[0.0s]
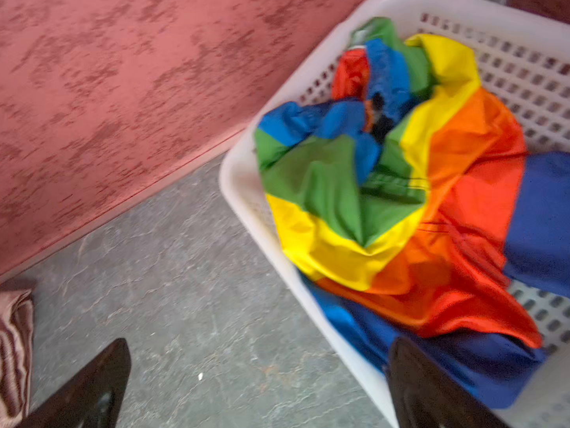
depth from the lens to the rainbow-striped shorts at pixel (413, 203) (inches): 9.0
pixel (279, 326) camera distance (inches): 12.7
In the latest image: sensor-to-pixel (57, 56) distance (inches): 9.5
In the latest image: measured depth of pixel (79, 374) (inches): 2.8
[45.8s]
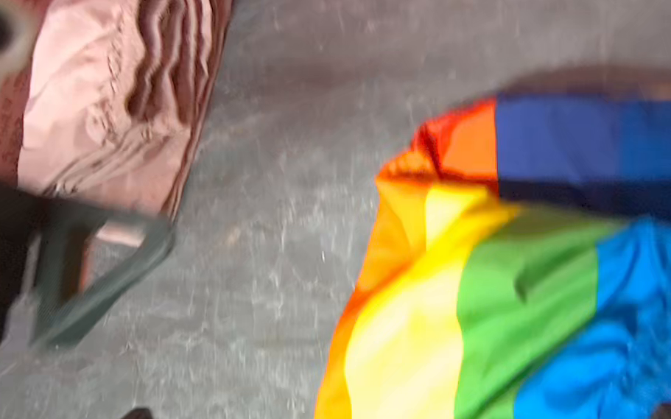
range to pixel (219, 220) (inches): 18.6
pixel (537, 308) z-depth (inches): 8.5
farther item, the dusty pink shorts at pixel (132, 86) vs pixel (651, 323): dusty pink shorts at pixel (132, 86)
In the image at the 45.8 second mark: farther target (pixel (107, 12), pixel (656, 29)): pixel (107, 12)
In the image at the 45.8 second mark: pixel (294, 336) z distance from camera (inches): 15.3
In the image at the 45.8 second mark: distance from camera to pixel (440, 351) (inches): 9.8
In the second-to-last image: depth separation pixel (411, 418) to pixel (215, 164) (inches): 13.0
